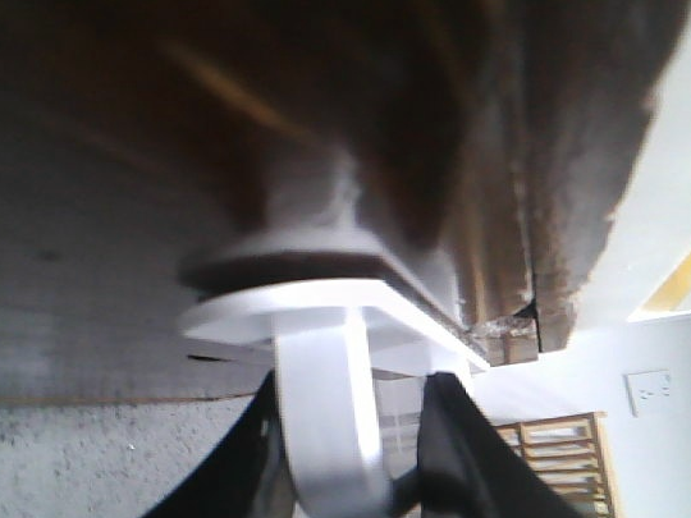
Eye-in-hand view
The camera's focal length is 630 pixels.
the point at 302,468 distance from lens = 0.083 m
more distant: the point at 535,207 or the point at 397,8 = the point at 535,207
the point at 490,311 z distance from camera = 0.149 m
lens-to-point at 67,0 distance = 0.034 m
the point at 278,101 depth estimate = 0.045 m
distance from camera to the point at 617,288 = 0.184 m
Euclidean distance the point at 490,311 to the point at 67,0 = 0.128 m
